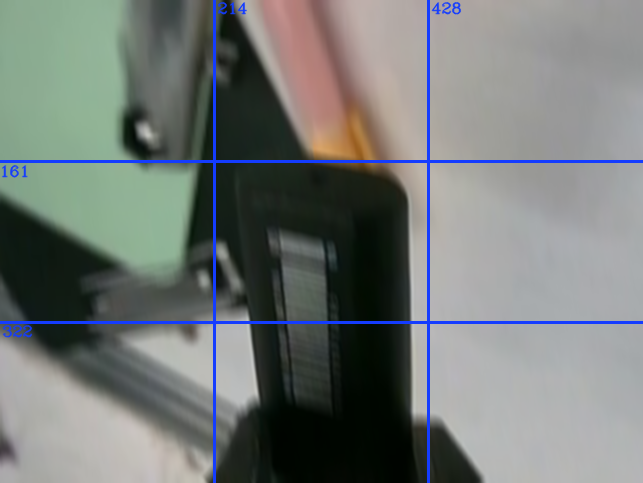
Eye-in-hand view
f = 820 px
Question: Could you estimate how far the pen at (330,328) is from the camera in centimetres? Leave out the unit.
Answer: 11.5

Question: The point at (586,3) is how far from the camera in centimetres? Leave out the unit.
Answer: 20.7

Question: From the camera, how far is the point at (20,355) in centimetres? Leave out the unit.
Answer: 43.9

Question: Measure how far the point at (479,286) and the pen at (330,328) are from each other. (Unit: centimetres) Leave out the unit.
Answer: 15.9

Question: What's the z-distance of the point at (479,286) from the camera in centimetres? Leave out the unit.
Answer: 26.5

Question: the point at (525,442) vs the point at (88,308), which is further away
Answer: point at (88,308)

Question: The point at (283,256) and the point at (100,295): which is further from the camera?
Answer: point at (100,295)

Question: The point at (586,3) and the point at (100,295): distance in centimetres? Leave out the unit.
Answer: 25.0

